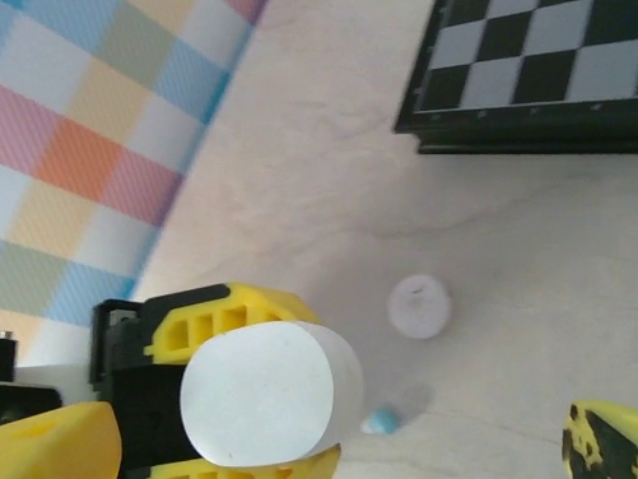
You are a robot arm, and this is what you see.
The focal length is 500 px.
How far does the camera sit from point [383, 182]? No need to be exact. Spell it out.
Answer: four hundred sixty-two millimetres
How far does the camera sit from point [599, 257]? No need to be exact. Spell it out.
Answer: three hundred seventeen millimetres
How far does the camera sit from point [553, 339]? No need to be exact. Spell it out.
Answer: three hundred twenty millimetres
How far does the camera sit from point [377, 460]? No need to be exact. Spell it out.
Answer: three hundred seventy-two millimetres
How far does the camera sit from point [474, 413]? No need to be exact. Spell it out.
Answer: three hundred thirty-seven millimetres
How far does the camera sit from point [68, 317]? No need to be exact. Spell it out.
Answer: seven hundred sixteen millimetres
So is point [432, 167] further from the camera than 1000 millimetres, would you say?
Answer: no
